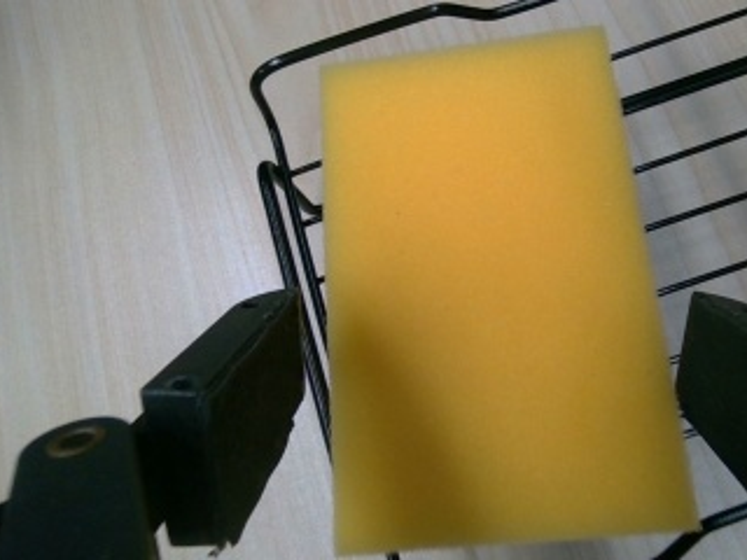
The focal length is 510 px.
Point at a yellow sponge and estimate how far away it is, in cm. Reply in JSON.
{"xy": [507, 437], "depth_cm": 9.8}
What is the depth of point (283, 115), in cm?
19.9
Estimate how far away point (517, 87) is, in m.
0.115
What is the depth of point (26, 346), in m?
0.189
